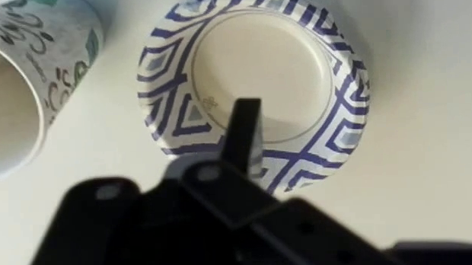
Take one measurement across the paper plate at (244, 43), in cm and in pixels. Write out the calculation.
Physical size ≈ 14.8 cm
Edge pixels: (148, 41), (365, 122)
Size in pixels = √((365 − 148)² + (122 − 41)²) = 232 px
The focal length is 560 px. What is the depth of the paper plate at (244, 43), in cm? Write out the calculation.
Depth = focal length × physical size ÷ size in pixels = 560 × 14.8 ÷ 232 = 35.7 cm
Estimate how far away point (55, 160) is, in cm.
43.4
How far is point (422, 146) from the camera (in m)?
0.409
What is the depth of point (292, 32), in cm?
38.0
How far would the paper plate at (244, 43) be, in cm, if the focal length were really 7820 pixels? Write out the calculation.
Depth = focal length × physical size ÷ size in pixels = 7820 × 14.8 ÷ 232 = 498.9 cm
